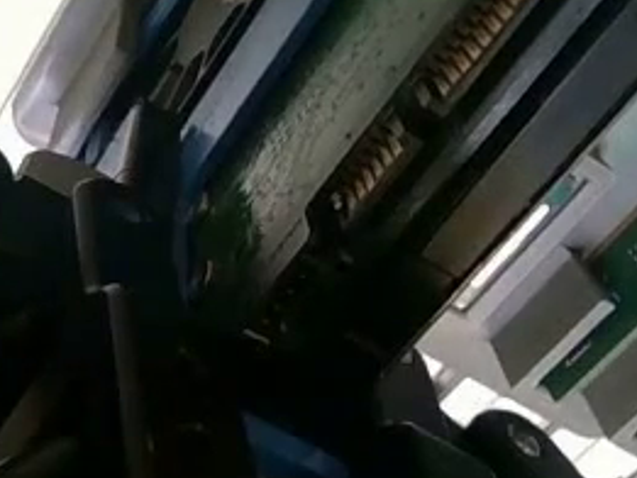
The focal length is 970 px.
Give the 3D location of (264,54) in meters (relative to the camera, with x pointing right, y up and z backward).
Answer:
(-0.007, 0.025, -0.131)

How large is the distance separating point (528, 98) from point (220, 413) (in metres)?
0.04

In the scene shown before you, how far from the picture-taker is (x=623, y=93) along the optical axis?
0.338 feet

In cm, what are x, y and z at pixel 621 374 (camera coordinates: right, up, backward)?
(8.3, -3.8, -28.5)

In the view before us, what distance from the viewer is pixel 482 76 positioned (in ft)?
0.34

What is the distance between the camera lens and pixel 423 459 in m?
0.10

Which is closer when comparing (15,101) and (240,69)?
(240,69)

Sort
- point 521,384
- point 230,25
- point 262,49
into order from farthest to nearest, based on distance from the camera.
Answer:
point 521,384 > point 230,25 > point 262,49

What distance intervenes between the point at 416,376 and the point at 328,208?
2.8 centimetres

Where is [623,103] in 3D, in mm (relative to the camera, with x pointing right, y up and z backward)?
(30, 14, -103)

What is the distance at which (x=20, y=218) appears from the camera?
0.366 ft

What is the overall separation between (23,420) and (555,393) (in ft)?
0.63

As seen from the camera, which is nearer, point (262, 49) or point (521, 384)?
point (262, 49)

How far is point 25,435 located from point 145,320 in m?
0.02

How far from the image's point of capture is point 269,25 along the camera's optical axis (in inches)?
5.27

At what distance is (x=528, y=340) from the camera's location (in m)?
0.27

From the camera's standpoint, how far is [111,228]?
0.11 meters

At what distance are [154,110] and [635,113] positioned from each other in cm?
13.9

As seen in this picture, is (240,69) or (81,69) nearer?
(240,69)

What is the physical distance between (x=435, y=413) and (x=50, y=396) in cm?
5.0

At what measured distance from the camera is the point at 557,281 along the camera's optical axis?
0.875 ft

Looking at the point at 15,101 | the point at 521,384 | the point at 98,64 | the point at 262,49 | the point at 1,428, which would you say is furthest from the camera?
the point at 521,384

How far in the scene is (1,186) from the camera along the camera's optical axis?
10.9cm
